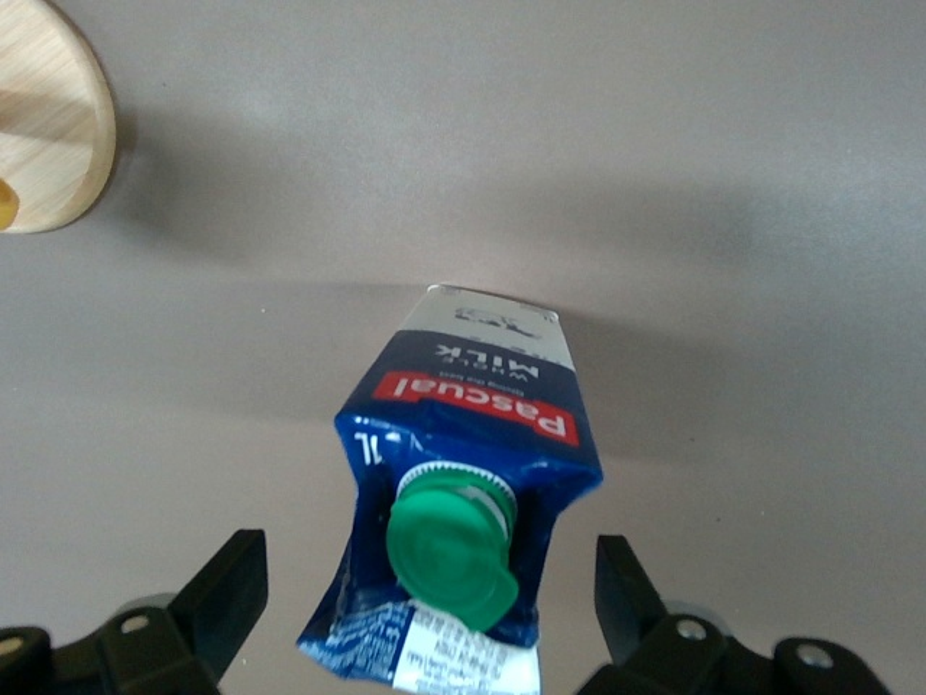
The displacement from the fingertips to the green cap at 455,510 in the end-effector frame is 0.8 centimeters to the right, 2.9 centimeters up and 3.3 centimeters back.
